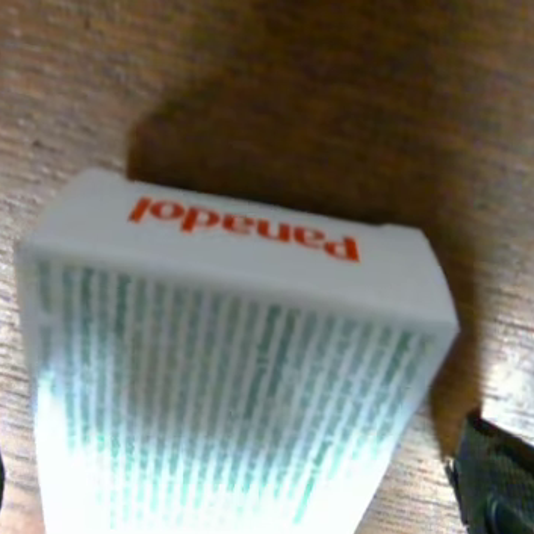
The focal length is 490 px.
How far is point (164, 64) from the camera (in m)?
0.069
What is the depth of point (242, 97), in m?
0.069
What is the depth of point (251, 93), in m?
0.069
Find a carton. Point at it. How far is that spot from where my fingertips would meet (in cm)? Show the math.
Where the fingertips would meet: at (228, 447), depth ≈ 9.5 cm
Carton: at (232, 363), depth ≈ 6.4 cm
Forward = object depth - fingertip depth = 6.4 - 9.5 = -3.1 cm
Right of the fingertips ≈ 0.1 cm
Down from the fingertips ≈ -2.2 cm
Distance = sqrt(forward^2 + right^2 + down^2) = sqrt((-3.1)^2 + 0.1^2 + (-2.2)^2) = 3.8 cm
